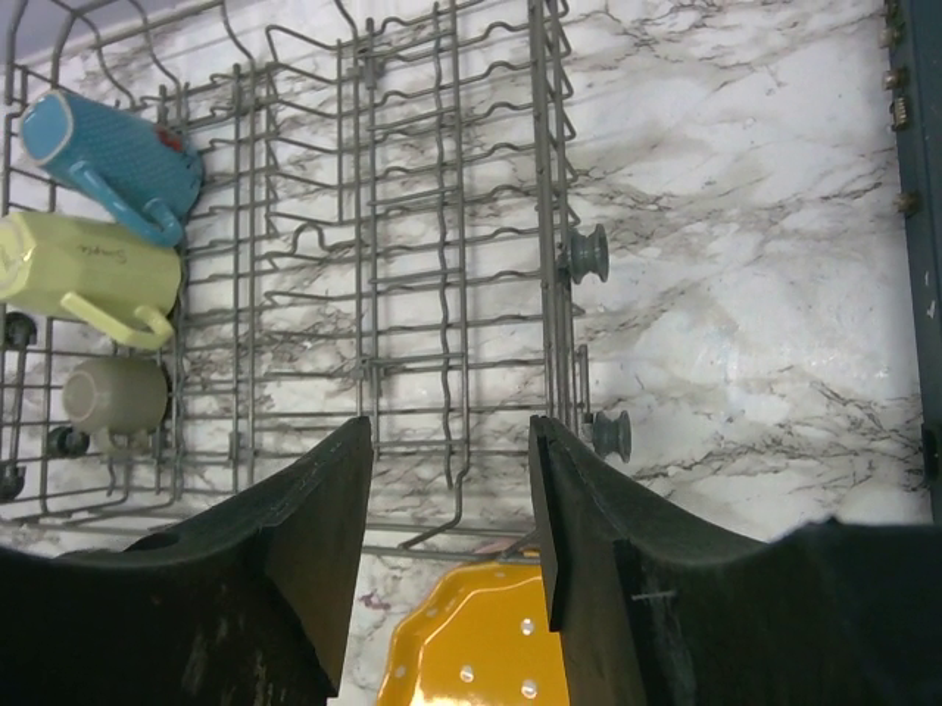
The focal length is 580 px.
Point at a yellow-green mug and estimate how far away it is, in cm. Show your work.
Location: (86, 271)
Edges: (79, 319), (96, 222)
Size in the image = √((96 − 79)² + (319 − 222)²) = 98 px
Physical size ≈ 7.4 cm
Distance = focal length × physical size / size in the image = 580 × 7.4 / 98 = 43.8 cm
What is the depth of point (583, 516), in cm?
8.6
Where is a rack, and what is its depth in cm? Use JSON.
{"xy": [387, 250], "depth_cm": 41.8}
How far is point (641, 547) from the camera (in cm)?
6.6
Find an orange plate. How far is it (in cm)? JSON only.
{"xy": [479, 646], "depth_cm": 33.8}
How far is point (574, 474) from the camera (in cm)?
10.2
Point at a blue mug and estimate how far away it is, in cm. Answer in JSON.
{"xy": [133, 165], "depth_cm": 43.2}
